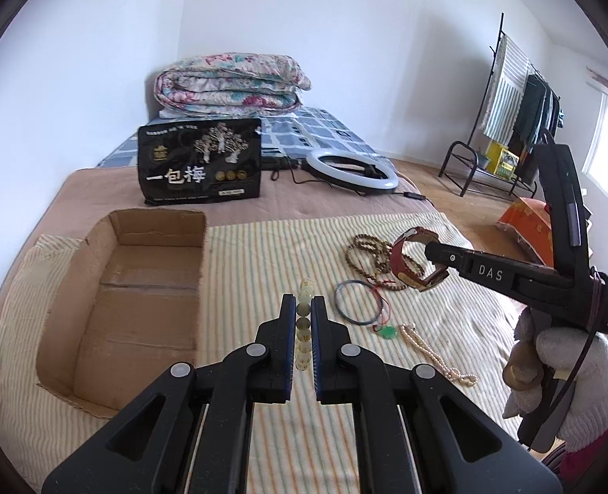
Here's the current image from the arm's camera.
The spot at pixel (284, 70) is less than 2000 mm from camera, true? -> yes
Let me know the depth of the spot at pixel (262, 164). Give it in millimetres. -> 546 mm
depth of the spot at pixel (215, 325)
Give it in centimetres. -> 25.2 cm
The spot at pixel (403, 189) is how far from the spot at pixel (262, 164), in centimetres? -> 38.0 cm
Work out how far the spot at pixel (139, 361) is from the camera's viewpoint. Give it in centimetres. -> 19.0 cm
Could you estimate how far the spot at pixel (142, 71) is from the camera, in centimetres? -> 66.0 cm
